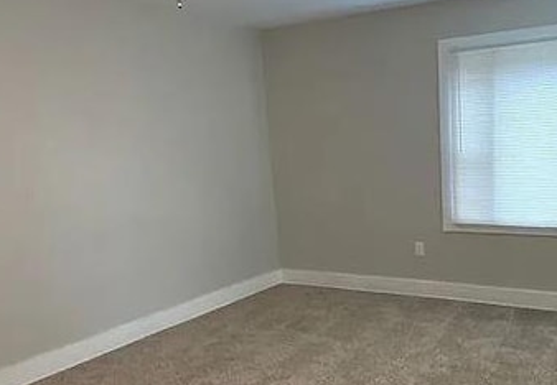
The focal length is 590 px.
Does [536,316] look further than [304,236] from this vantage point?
No

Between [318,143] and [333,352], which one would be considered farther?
[318,143]

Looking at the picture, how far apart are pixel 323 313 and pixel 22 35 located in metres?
2.73

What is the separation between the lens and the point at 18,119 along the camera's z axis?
352 centimetres

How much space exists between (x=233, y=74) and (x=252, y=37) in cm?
43

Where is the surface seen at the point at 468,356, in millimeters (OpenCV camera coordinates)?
(1129, 972, 3403)

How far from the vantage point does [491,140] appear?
4339 mm

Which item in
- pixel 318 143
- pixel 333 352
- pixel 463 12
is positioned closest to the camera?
pixel 333 352

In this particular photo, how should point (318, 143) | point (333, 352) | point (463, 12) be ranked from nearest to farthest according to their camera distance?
point (333, 352) → point (463, 12) → point (318, 143)

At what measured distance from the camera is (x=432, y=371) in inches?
127

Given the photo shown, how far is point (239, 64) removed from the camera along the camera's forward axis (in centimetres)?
512

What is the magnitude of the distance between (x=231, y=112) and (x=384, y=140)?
1291mm

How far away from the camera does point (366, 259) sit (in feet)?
16.5

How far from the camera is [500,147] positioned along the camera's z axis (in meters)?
4.31

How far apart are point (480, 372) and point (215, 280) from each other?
92.2 inches

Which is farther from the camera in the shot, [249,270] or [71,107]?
[249,270]

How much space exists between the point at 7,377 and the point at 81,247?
89 centimetres

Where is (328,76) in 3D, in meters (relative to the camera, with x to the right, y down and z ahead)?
(0.42, -0.95, 5.01)

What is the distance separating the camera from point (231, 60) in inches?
198

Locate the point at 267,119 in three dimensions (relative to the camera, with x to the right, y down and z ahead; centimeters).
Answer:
(-9, -65, 539)

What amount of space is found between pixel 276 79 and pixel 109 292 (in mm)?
2391

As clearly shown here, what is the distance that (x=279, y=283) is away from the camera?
544 cm

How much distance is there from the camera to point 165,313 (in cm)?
436
